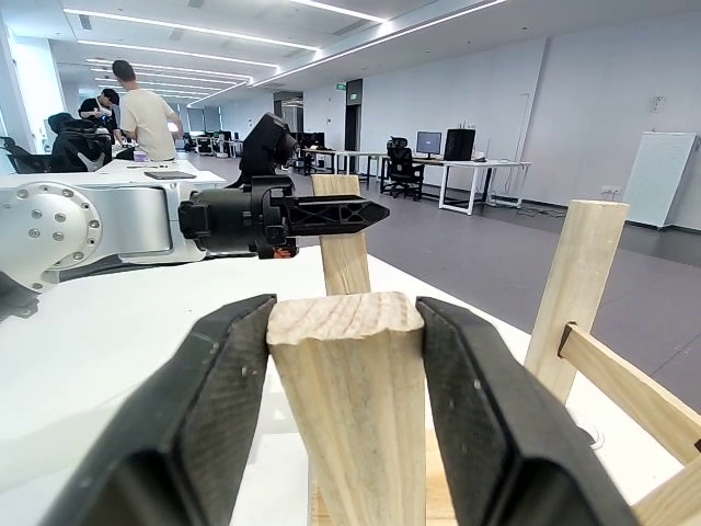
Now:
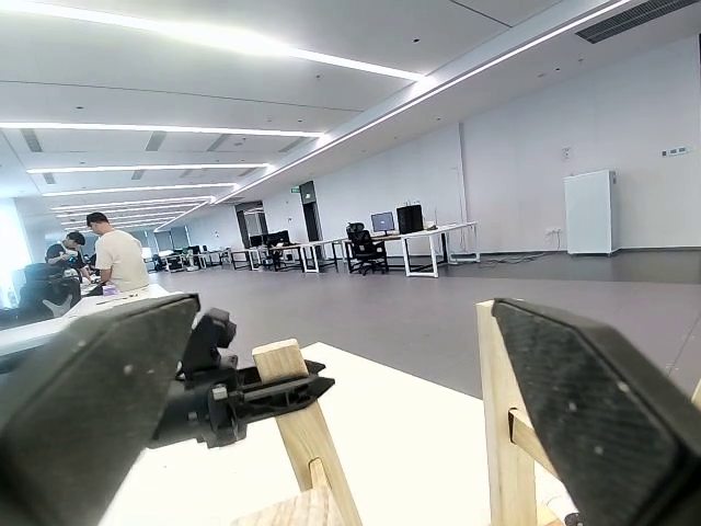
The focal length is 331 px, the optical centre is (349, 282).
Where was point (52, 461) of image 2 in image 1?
on the gripper
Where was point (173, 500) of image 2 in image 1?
hidden
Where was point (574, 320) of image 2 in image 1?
on the gripper
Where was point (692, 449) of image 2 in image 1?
on the gripper
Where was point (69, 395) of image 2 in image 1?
on the gripper
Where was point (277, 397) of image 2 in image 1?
moved
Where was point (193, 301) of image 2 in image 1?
on the gripper
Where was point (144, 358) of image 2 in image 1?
on the gripper
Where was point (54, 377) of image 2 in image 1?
on the gripper
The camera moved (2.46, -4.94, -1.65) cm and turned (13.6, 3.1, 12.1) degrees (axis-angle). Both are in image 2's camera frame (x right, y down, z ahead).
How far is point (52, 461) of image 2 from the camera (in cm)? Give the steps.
Same point in image 1: it moves with the camera, so can't triangulate
Estimated depth ≈ 5.9 cm
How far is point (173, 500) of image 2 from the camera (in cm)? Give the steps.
Same point in image 1: hidden, so can't triangulate
Estimated depth ≈ 46.2 cm
